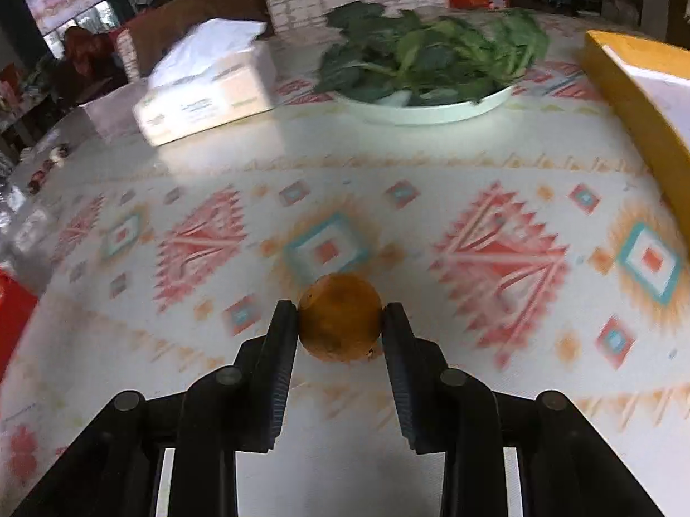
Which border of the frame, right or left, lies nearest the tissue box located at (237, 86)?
Left.
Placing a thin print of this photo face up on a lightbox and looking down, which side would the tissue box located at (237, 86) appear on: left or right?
Left.
